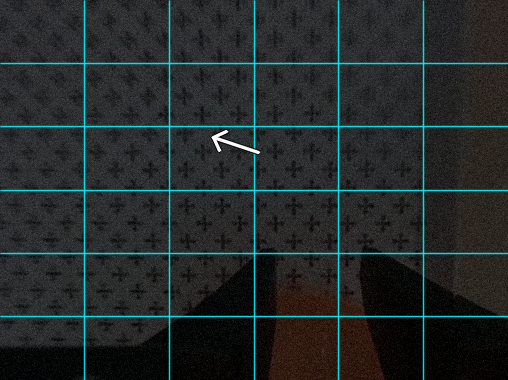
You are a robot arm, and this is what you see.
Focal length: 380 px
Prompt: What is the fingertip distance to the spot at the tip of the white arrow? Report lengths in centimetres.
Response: 8.8 cm

